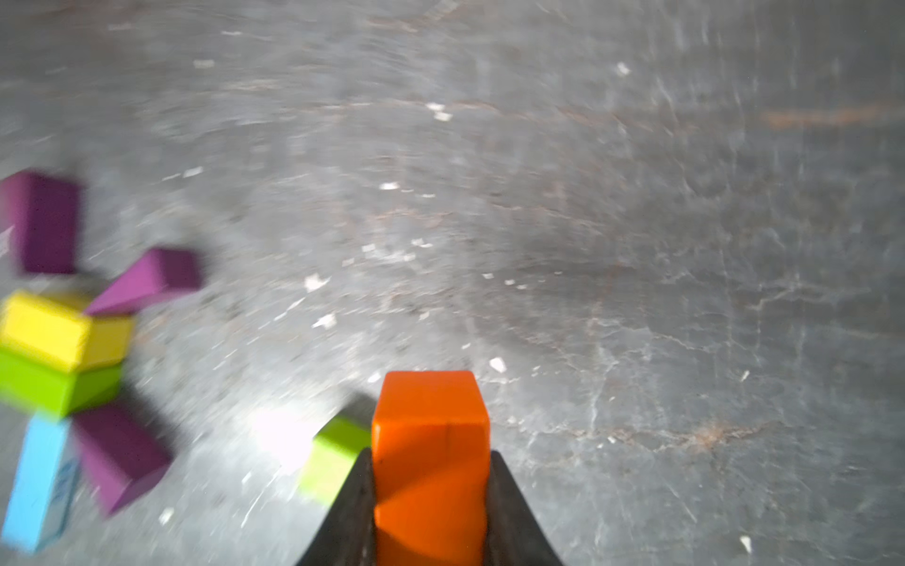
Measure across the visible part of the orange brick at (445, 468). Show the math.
Real size ≈ 2.9 cm
Opposite edges: (374, 468), (489, 468)
Size in pixels = 489 - 374 = 115 px
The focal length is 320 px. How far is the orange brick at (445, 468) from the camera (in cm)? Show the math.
Depth = focal length · real size / size in pixels = 320 · 2.9 / 115 = 8.1 cm
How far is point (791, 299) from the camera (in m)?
0.175
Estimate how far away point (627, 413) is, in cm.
18.4
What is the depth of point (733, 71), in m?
0.179
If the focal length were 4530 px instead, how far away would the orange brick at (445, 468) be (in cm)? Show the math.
Depth = focal length · real size / size in pixels = 4530 · 2.9 / 115 = 114.2 cm
